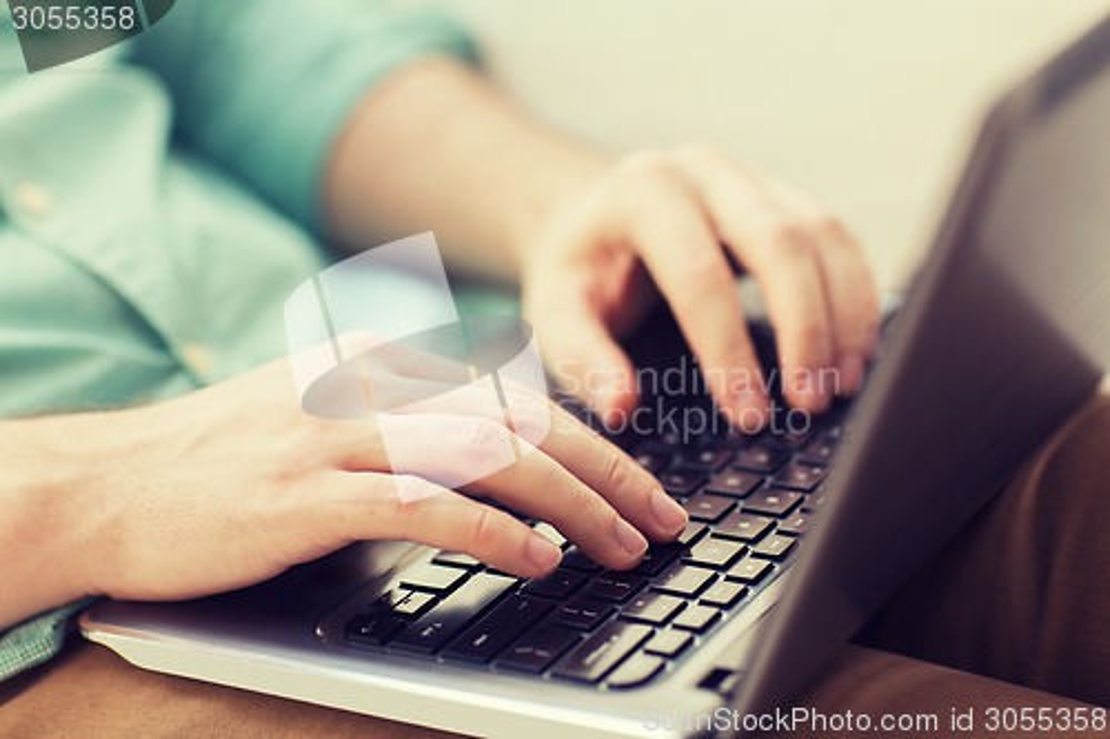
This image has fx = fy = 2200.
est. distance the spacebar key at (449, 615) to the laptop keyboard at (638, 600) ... 7 centimetres
